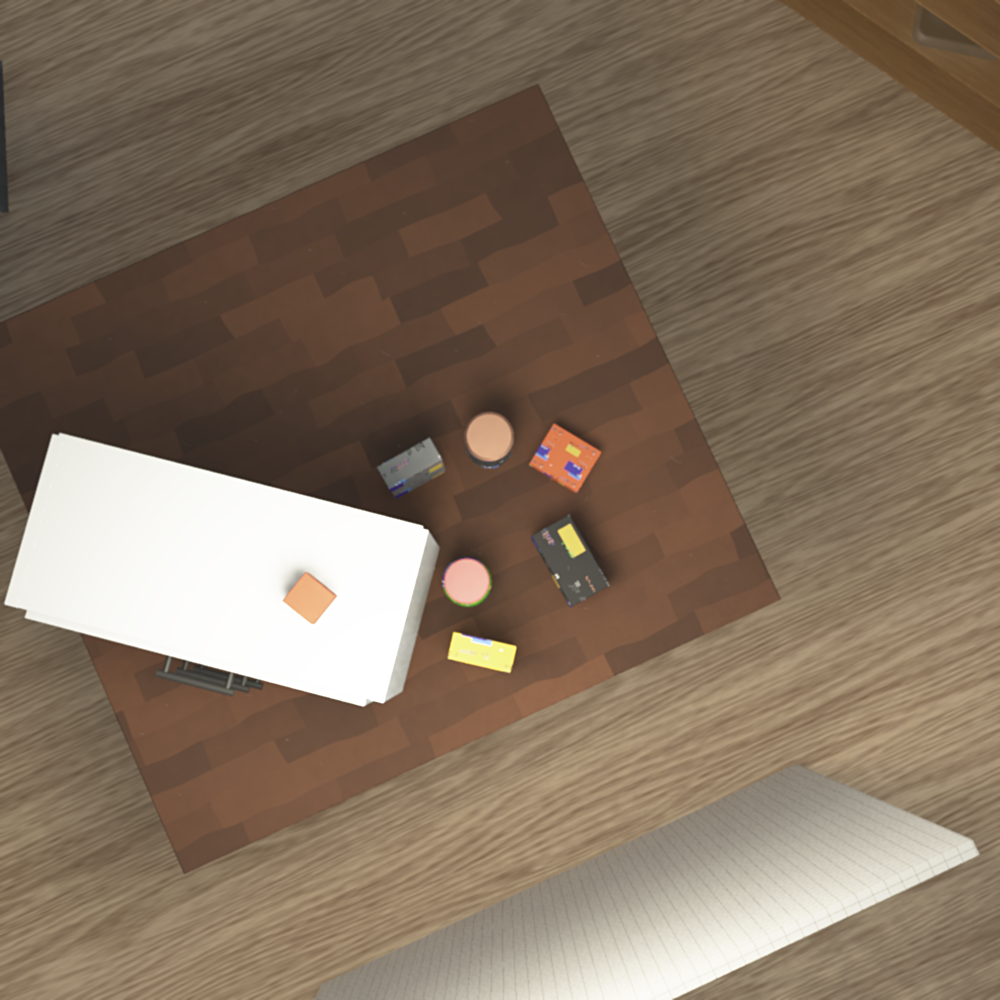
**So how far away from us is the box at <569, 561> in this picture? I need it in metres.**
2.36m

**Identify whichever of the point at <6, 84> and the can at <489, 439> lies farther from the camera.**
the point at <6, 84>

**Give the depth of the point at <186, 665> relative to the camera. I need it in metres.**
2.22m

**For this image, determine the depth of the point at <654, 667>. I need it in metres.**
3.13m

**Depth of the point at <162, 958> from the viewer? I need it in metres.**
3.08m

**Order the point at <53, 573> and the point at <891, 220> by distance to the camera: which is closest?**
the point at <53, 573>

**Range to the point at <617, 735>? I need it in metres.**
3.11m

